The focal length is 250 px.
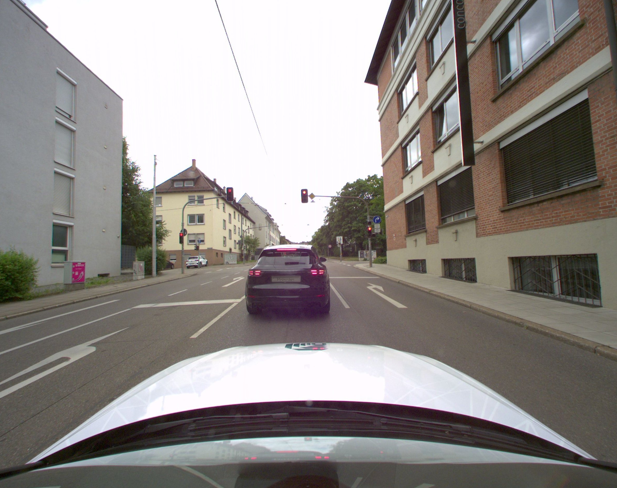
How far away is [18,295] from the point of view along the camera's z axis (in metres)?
8.71

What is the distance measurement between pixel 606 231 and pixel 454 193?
5.95 m

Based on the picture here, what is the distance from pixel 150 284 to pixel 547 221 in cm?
1636

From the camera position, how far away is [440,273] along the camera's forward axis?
12209 millimetres

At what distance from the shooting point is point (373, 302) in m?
7.26

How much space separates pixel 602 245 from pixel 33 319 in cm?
1394

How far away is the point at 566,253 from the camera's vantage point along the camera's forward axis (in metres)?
6.38

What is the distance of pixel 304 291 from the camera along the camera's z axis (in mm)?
5387

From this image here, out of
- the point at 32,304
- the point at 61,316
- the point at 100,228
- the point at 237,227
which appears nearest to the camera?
the point at 61,316

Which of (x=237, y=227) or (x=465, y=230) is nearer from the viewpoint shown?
(x=465, y=230)

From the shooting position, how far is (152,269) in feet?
57.9

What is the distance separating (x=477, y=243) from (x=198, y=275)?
17.0 meters

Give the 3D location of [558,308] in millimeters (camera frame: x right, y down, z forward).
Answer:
(5471, 1397, 5667)

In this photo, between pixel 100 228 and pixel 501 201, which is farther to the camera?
pixel 100 228

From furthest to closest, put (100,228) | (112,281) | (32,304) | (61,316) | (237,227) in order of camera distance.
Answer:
(237,227), (100,228), (112,281), (32,304), (61,316)

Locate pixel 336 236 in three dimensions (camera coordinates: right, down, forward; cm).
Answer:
(472, -132, 4411)

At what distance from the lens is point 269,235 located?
76.4 m

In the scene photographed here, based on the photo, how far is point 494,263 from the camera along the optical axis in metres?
8.73

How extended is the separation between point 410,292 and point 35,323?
35.3 feet

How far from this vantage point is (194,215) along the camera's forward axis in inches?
1476

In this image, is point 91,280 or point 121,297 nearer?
point 121,297

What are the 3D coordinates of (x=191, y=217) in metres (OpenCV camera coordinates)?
(-19.18, -4.25, 40.78)

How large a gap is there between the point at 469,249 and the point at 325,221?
43776 millimetres
